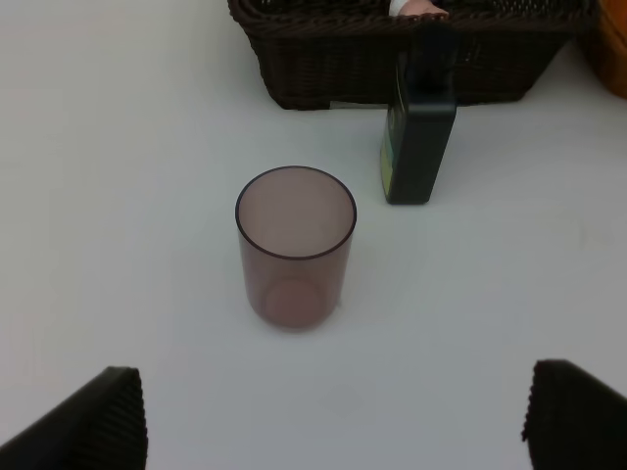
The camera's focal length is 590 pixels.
How much does the wrist need to advance for the fingertips to be even with the bottle?
=> Around 11.7 in.
how far ahead along the gripper direction is the cup
=> Around 10.8 in.
How far left/right must the TCP travel to sit in line with the cup?
=> 0.7 in left.
Tell me whether the bottle is left or right of the end effector.
=> Right.
